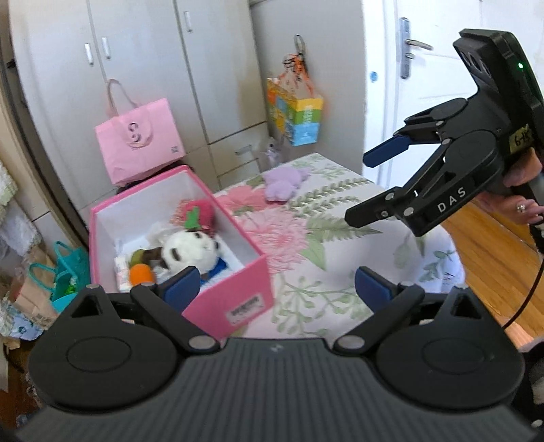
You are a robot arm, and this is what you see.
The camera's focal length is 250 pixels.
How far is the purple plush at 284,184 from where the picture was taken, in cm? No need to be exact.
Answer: 51
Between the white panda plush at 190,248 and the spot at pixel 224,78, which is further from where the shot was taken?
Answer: spot at pixel 224,78
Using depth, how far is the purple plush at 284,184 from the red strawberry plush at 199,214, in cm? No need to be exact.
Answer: 19
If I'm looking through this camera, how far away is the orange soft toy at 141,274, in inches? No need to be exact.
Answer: 13
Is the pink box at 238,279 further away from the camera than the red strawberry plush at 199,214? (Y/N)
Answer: N
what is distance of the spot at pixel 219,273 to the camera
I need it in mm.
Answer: 385
